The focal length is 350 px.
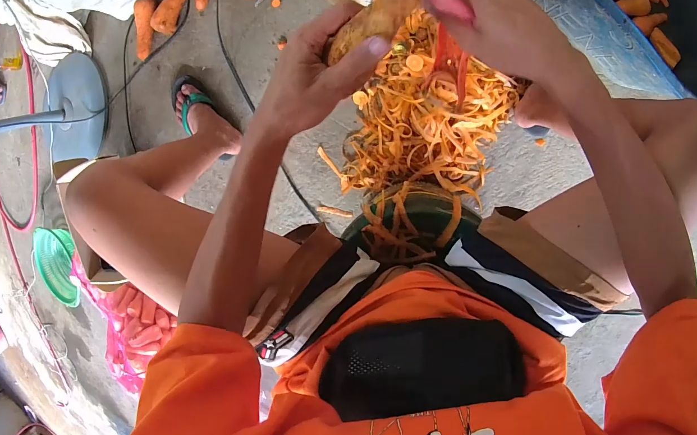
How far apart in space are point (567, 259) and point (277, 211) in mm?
674

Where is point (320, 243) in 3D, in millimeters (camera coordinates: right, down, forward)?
(-35, 32, 432)

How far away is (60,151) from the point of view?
888 mm

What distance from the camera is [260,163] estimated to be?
0.957 ft

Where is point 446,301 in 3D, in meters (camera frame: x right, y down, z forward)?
(0.103, 0.088, 0.346)

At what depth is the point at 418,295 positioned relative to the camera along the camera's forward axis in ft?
1.167

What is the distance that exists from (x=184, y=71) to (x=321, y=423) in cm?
86.5

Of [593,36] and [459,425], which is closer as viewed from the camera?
[459,425]

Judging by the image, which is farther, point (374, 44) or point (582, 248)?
point (582, 248)

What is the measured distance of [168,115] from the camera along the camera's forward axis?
82.0cm

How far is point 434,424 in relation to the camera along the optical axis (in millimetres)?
217

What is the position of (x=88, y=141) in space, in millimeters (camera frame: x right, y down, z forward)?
(-839, -241, 870)

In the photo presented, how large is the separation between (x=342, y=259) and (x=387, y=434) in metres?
0.267

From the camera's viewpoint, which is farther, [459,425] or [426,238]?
[426,238]

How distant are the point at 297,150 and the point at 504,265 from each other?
560mm

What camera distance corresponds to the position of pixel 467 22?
0.814 ft

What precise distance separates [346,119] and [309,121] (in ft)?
1.622

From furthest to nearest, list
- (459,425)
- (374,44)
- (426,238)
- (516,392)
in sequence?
(426,238), (516,392), (374,44), (459,425)

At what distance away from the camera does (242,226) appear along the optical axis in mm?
306

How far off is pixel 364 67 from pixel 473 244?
10.87 inches

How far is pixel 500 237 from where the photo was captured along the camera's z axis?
15.22 inches

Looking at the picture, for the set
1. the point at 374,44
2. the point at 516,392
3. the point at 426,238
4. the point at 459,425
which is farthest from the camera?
the point at 426,238

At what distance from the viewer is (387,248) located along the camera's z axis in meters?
0.497
